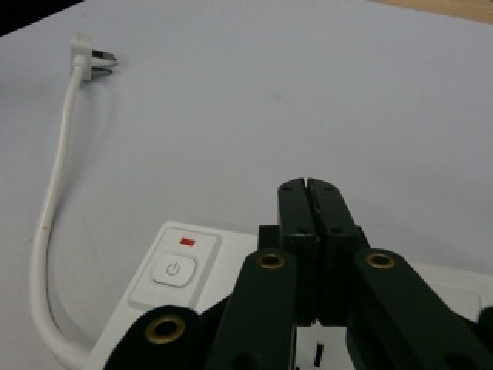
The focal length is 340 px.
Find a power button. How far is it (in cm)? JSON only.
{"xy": [174, 269], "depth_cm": 13.9}
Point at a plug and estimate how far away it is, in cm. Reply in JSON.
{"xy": [83, 53], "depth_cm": 28.4}
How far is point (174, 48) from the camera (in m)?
0.325
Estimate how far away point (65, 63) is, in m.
0.334
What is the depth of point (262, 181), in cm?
20.0
